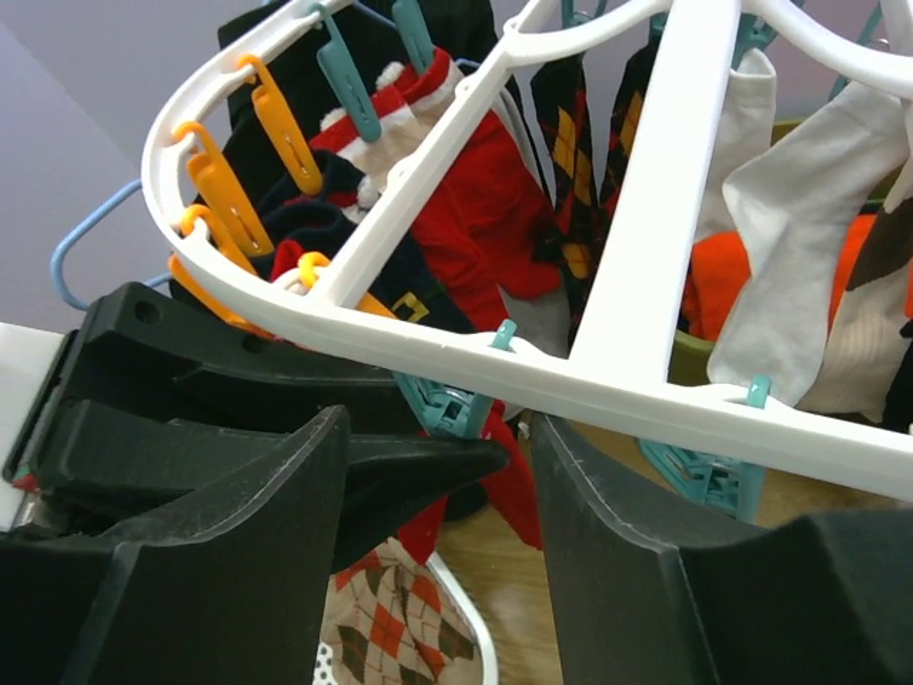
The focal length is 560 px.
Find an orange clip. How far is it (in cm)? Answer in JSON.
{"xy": [210, 171], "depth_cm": 24.6}
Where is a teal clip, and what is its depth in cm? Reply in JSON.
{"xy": [334, 57], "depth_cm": 32.3}
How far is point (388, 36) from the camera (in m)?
0.362
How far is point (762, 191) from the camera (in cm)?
38.5
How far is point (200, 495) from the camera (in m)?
0.090
